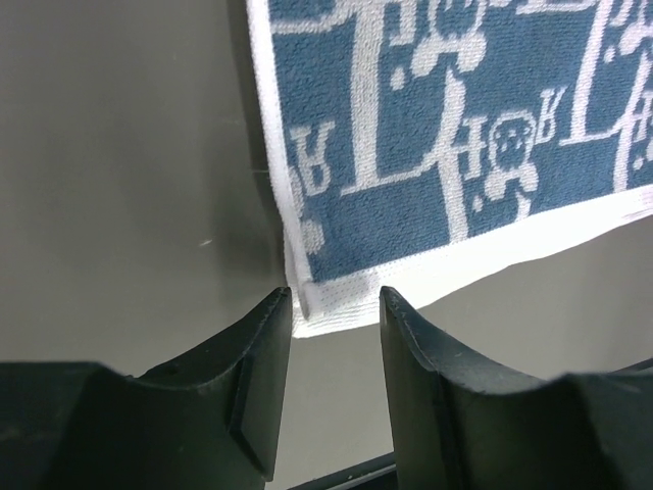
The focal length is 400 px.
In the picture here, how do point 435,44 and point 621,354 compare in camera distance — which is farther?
point 621,354

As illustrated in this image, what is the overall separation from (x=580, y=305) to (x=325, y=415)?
18.3 centimetres

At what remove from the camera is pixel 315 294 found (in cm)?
16.0

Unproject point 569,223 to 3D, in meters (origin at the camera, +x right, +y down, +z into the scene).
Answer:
(0.129, -0.012, 0.214)

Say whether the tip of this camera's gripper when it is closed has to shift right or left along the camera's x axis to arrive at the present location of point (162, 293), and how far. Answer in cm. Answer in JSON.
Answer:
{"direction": "left", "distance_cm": 5.9}

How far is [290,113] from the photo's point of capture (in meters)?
0.131

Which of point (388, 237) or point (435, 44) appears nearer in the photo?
point (435, 44)

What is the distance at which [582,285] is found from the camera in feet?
0.822

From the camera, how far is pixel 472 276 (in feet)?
0.654

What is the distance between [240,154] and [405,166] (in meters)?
0.065

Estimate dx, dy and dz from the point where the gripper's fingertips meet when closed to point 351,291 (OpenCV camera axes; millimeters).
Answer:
(7, 0, 18)

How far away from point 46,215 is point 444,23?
0.144 metres

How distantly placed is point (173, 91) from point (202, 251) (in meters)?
0.052

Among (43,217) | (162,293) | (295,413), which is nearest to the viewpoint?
(43,217)

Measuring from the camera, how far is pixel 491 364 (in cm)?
7.8

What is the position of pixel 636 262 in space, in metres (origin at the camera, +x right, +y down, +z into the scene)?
(0.208, 0.012, 0.269)

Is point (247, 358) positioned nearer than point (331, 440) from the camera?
Yes

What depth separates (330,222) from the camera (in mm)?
152

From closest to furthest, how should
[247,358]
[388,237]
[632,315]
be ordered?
1. [247,358]
2. [388,237]
3. [632,315]

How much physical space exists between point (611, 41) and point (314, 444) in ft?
0.777

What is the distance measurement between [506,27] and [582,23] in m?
0.042

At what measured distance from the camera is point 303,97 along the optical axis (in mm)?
131

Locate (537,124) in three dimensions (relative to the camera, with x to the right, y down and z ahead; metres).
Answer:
(0.093, -0.055, 0.179)

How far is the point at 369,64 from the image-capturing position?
13.6 centimetres

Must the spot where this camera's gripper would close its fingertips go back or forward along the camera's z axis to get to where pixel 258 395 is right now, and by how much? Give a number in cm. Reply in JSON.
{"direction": "back", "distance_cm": 6.2}

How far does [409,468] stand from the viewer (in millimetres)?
87

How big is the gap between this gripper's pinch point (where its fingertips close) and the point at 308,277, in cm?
1.4
